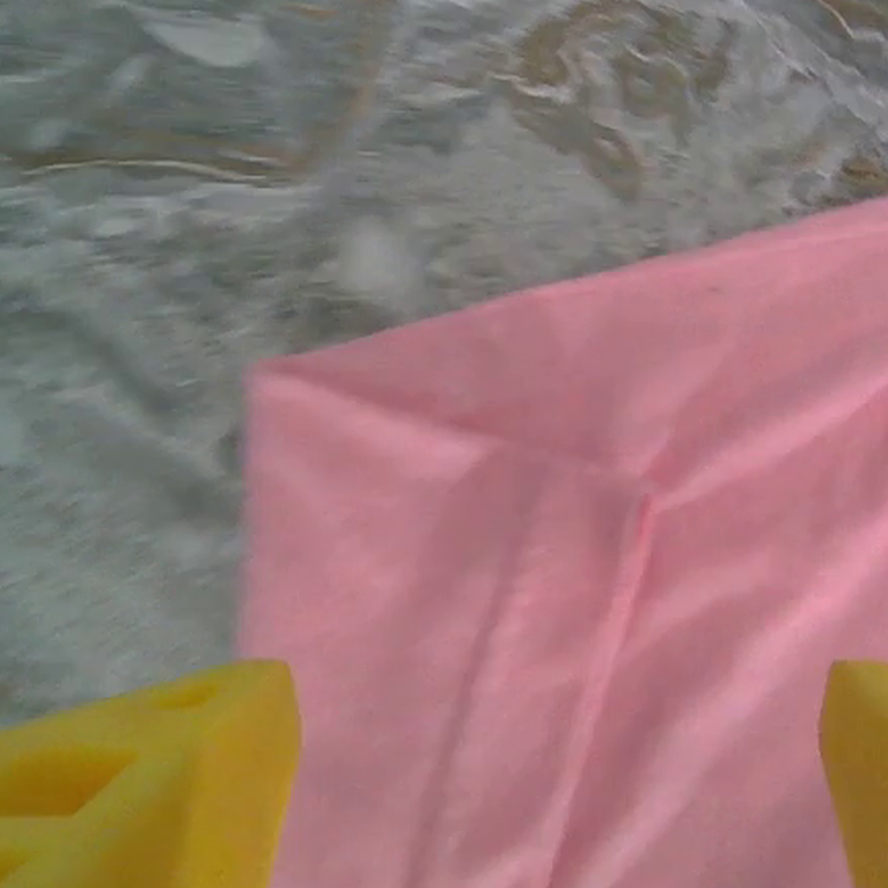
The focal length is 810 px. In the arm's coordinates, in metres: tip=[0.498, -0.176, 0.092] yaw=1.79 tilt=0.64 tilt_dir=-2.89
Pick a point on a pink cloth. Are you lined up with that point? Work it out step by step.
Pink cloth: at (580, 526)
Where the gripper would land if lowered straight down: (565, 644)
Gap right in the image ≈ 0.003 m
Gap up in the image ≈ 0.024 m
Image right, in the arm's axes = (cos(yaw), sin(yaw)) = (cos(1.79), sin(1.79)) = (-0.217, 0.976)
Image up, in the arm's axes = (-sin(yaw), cos(yaw)) = (-0.976, -0.217)
Move = gap right * image right + gap up * image up = 0.003 * (-0.217, 0.976) + 0.024 * (-0.976, -0.217) = (-0.024, -0.002) m
Goal = tip + move = (0.498, -0.176) + (-0.024, -0.002) = (0.474, -0.178) m
Distance to move = sqrt((-0.024)^2 + (-0.002)^2) = 0.024 m
Lined up (within 0.02 m)? 0.024 >= 0.02, so no
